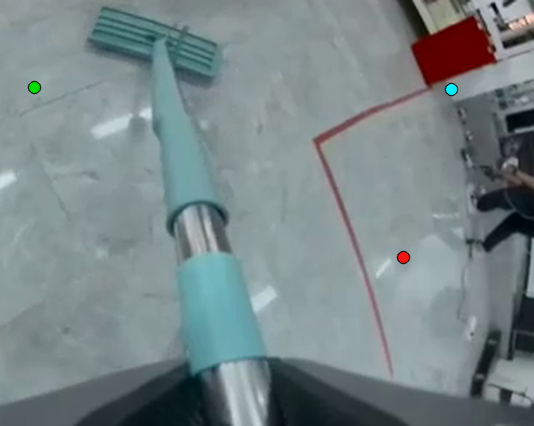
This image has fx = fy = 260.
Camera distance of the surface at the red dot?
It's roughly 125 cm from the lens.
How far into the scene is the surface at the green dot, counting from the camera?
Approximately 42 cm.
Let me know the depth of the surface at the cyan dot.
Estimated at 219 cm.
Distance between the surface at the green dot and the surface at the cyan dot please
Straight line: 303 cm.
